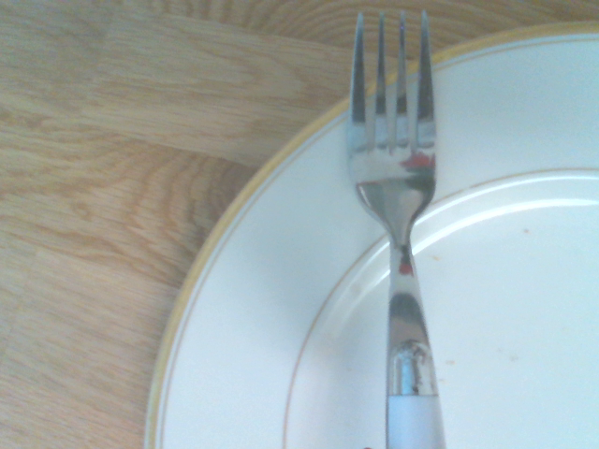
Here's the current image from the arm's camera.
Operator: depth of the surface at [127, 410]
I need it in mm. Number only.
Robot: 207
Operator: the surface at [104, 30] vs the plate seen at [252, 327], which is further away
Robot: surface at [104, 30]
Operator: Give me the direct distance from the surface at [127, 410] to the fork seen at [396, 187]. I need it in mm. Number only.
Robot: 125
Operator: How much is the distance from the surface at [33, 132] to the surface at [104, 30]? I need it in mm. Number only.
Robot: 50
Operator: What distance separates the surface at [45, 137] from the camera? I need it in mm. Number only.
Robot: 227
